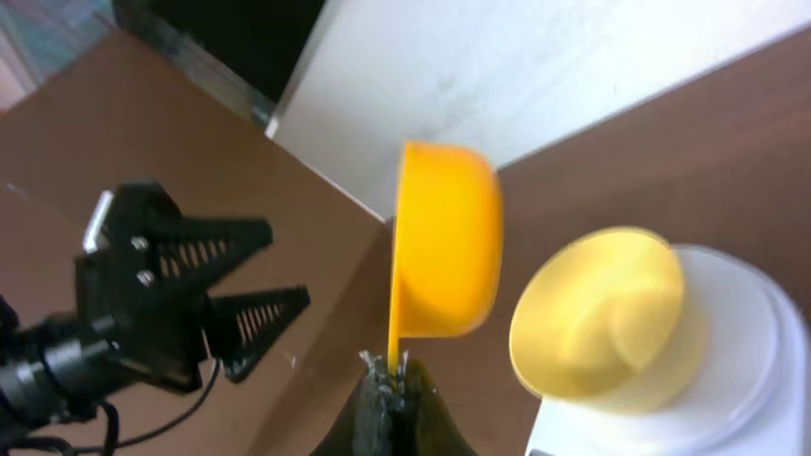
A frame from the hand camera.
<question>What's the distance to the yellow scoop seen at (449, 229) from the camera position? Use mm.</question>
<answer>Roughly 101 mm</answer>
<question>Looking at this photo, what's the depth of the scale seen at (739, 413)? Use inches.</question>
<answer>Roughly 8.0 in</answer>
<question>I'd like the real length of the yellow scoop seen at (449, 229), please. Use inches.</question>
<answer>Roughly 2.0 in</answer>
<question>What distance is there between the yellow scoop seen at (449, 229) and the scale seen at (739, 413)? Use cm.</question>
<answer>Roughly 20.8 cm</answer>
